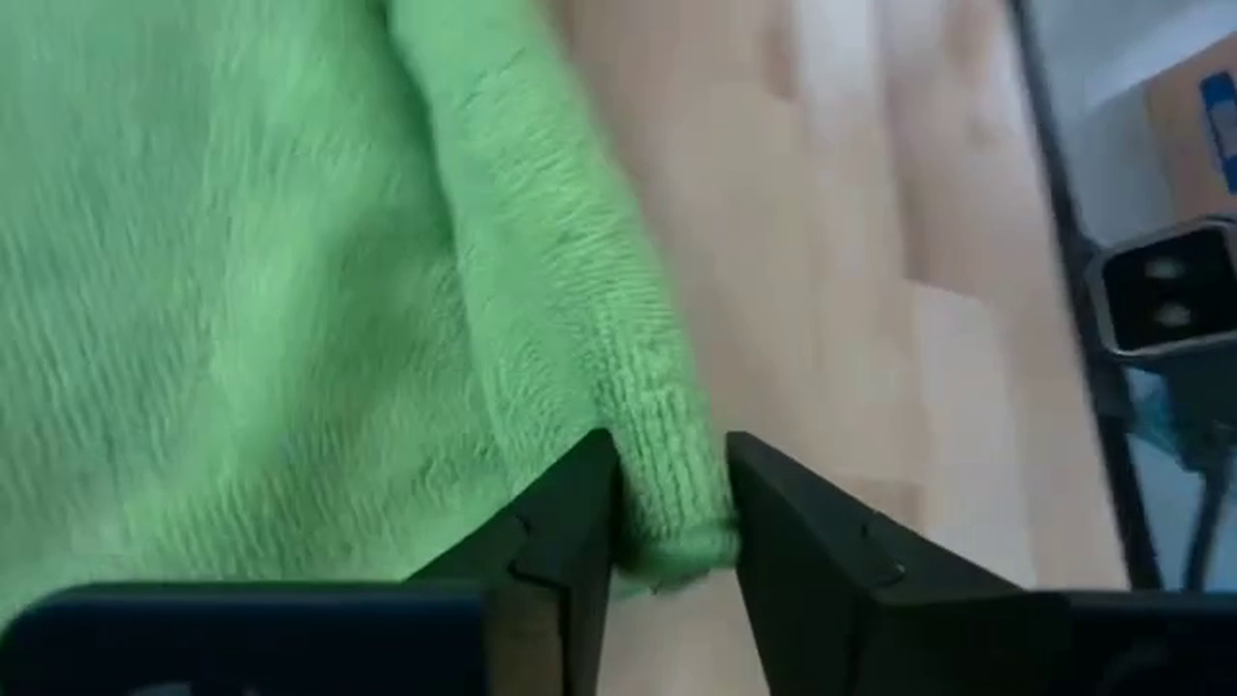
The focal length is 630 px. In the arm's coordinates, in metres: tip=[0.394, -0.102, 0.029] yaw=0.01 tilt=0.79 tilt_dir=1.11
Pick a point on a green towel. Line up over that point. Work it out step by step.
Green towel: pixel (337, 312)
Where the gripper would land: (601, 488)
Offset right in the image ~ -0.059 m
Offset up in the image ~ 0.028 m
Image right, in the arm's axes = (cos(yaw), sin(yaw)) = (cos(0.01), sin(0.01)) = (1.000, 0.010)
Image up, in the arm's axes = (-sin(yaw), cos(yaw)) = (-0.010, 1.000)
Move = offset right * image right + offset up * image up = -0.059 * (1.000, 0.010) + 0.028 * (-0.010, 1.000) = (-0.059, 0.027) m
Target = tip + move = (0.394, -0.102) + (-0.059, 0.027) = (0.335, -0.075) m
Distance to move = sqrt((-0.059)**2 + 0.027**2) = 0.065 m
Lined up to begin with (within 0.02 m)? 0.065 >= 0.02, so no
